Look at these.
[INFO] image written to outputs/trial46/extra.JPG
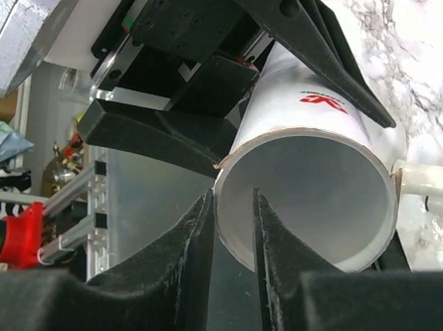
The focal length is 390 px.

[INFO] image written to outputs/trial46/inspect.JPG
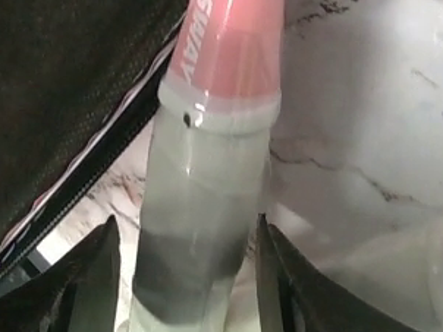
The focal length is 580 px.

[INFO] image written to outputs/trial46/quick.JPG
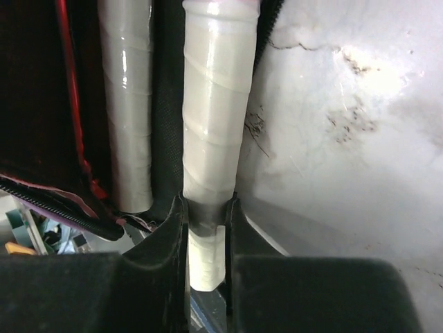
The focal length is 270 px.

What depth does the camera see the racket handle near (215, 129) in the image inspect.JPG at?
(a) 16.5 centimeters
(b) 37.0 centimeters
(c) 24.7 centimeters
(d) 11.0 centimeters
(d)
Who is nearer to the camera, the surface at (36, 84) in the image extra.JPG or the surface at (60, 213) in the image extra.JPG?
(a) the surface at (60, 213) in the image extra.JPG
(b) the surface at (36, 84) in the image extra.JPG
(a)
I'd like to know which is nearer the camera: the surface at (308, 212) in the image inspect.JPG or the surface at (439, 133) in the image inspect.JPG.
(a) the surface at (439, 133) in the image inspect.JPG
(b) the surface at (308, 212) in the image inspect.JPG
(a)
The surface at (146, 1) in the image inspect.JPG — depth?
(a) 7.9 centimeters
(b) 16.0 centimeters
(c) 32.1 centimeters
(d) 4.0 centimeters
(b)
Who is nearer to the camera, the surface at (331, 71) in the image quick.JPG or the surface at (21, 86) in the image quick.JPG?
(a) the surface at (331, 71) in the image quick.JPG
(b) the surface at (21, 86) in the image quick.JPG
(a)
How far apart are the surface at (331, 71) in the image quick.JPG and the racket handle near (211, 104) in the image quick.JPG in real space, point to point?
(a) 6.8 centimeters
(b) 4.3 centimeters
(b)
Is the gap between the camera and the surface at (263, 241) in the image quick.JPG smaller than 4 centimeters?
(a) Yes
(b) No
(b)
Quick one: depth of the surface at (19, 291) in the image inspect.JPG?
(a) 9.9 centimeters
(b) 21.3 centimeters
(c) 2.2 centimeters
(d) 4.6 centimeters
(a)
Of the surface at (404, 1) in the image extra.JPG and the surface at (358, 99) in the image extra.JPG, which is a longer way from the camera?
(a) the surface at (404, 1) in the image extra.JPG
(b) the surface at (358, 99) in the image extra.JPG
(a)
